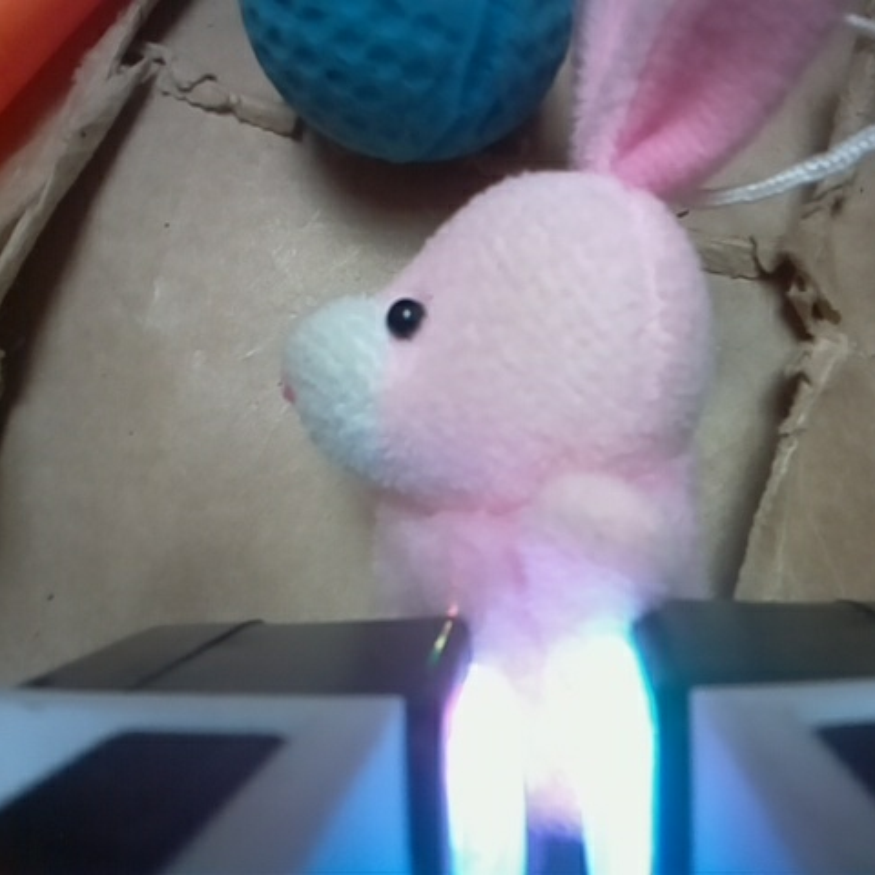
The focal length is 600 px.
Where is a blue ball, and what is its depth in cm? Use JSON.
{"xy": [401, 81], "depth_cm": 6.2}
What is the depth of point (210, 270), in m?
0.082
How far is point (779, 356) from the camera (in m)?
0.086
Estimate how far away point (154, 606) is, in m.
0.078
